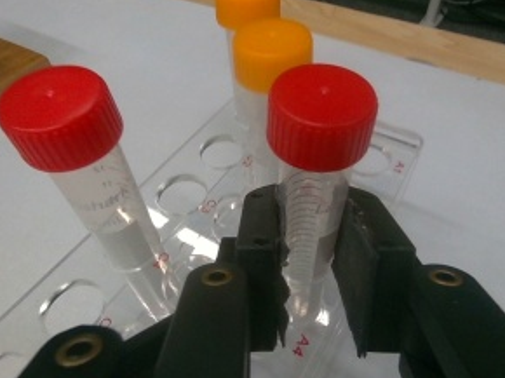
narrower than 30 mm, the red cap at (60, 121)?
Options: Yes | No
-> Yes
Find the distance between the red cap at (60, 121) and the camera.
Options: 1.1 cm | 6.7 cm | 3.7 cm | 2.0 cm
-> 6.7 cm
